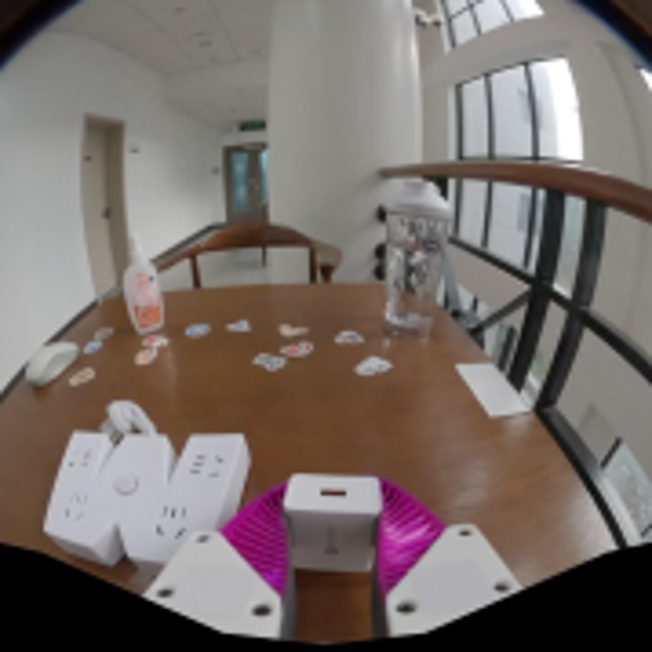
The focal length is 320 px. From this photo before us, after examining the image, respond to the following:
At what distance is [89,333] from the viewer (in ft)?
1.469

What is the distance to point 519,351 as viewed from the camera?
51.4 centimetres

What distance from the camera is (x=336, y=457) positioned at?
0.784 feet

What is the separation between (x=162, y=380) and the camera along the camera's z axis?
32.9 cm

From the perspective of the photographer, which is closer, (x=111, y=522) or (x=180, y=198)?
(x=111, y=522)

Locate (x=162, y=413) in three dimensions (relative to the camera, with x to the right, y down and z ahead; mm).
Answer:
(-162, 83, 277)

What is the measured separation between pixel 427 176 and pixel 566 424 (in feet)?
2.662

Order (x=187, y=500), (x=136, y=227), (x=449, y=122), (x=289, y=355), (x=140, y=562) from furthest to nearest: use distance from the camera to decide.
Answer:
(x=449, y=122) → (x=136, y=227) → (x=289, y=355) → (x=187, y=500) → (x=140, y=562)

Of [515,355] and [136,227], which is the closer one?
[515,355]

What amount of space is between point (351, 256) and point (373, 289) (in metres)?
0.901

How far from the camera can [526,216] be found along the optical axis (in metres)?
4.004

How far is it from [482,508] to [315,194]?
142.8 centimetres

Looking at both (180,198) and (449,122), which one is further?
(449,122)

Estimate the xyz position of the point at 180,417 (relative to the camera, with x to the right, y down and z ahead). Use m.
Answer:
(-0.141, 0.085, 0.275)

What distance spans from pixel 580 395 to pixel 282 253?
2.730 meters

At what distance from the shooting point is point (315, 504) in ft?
0.380

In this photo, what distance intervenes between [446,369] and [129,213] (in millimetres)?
3971

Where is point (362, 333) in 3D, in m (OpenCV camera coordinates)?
(0.050, 0.009, 0.437)

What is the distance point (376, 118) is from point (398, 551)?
1568mm

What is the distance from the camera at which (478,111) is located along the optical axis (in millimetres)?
4391

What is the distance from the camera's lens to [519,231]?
13.907ft

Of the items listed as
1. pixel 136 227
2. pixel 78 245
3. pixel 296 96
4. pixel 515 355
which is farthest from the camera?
pixel 136 227

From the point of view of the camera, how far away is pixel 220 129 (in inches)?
231.81
